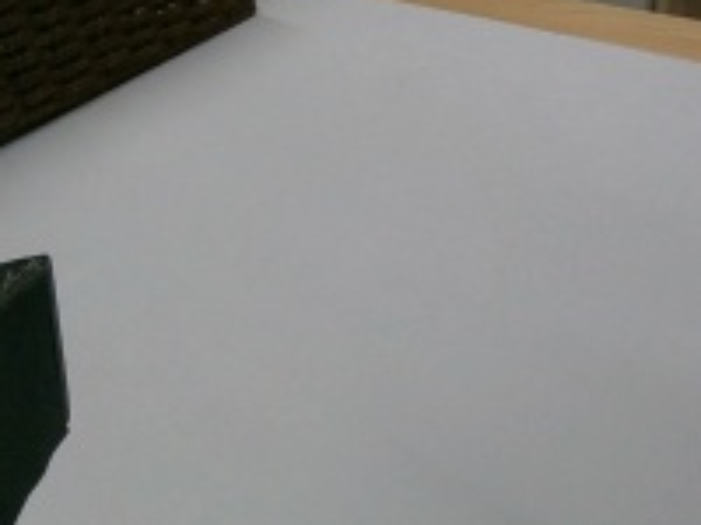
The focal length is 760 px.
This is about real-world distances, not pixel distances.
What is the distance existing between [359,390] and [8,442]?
19.9cm

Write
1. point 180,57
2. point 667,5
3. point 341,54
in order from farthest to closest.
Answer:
point 667,5, point 180,57, point 341,54

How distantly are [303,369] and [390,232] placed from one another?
0.084 m

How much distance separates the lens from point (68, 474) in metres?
0.265

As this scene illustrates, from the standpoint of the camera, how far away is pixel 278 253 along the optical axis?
13.45 inches

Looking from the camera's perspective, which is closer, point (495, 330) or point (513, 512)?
point (513, 512)

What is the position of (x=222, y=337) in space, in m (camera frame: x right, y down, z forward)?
(-0.051, 0.030, 0.306)

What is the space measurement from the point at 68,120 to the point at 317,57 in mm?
162

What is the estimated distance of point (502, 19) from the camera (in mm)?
534

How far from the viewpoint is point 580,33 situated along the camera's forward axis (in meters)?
0.501

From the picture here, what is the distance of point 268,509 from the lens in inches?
9.60

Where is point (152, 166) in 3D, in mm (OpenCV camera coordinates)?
(-108, -53, 416)

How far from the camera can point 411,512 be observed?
23.6 cm

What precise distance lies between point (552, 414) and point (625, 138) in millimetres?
175

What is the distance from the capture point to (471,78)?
0.441 m

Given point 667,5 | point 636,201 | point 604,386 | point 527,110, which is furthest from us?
point 667,5

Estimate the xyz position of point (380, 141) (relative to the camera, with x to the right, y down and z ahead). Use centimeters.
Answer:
(1.6, -6.4, 40.2)

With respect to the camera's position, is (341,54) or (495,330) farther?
(341,54)

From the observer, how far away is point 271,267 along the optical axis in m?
0.335

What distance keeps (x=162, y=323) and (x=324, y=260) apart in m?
0.073

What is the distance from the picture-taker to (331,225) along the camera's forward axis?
0.353 metres

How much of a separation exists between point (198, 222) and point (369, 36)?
0.210 meters

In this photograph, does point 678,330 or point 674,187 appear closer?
point 678,330
